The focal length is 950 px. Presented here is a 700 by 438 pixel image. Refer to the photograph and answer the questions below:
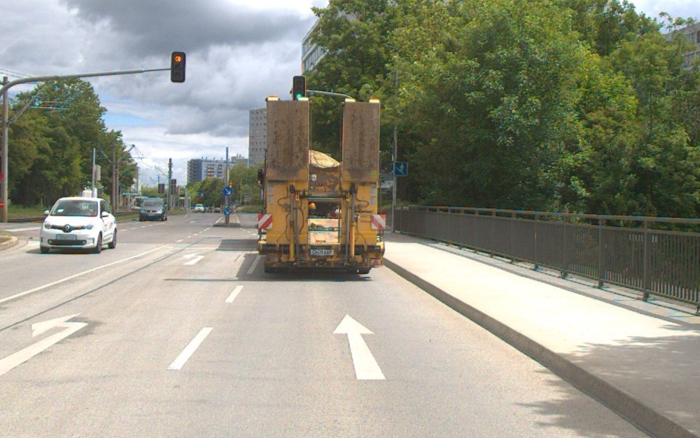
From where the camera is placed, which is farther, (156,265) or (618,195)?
(618,195)

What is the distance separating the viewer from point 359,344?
1054cm

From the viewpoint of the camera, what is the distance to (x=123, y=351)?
386 inches

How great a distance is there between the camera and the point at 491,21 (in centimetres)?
3712

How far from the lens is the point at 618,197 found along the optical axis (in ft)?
121

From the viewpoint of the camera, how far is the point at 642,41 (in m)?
44.8

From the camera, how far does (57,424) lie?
673 cm

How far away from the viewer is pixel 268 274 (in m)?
20.6

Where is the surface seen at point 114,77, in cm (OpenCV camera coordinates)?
(-837, -480, 3383)

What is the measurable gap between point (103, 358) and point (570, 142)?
33839 millimetres

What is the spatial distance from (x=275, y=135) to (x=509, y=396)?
11407mm

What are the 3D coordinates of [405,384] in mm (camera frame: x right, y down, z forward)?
(484, 1367, 8302)

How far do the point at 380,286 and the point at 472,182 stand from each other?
767 inches

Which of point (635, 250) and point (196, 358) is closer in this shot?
point (196, 358)

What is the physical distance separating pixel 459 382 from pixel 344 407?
1473mm

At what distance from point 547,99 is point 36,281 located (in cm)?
2231

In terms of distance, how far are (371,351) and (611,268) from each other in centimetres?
748

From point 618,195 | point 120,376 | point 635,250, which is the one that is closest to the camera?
point 120,376

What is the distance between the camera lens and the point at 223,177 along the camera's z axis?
186 ft

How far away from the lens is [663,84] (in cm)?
3754

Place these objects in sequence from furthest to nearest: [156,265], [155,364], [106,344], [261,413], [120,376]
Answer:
[156,265], [106,344], [155,364], [120,376], [261,413]

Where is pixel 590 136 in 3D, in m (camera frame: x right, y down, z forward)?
(9.99, -3.27, 39.63)
